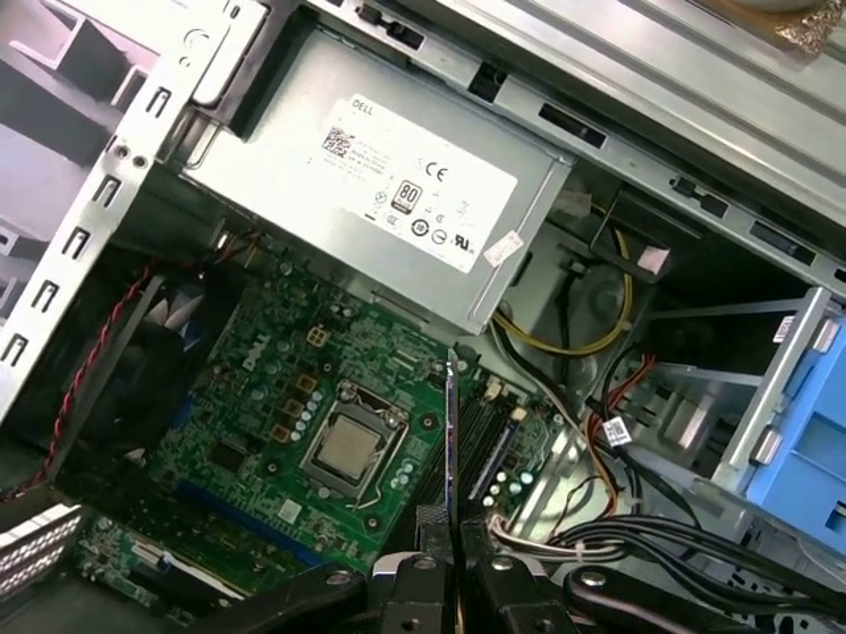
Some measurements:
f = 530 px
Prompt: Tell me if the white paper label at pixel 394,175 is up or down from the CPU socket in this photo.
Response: up

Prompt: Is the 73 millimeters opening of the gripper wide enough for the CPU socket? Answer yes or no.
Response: yes

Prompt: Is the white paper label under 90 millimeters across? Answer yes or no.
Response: yes

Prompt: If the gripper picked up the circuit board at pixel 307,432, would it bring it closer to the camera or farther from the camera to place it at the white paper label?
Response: closer

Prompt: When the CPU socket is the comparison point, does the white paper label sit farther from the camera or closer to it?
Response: closer

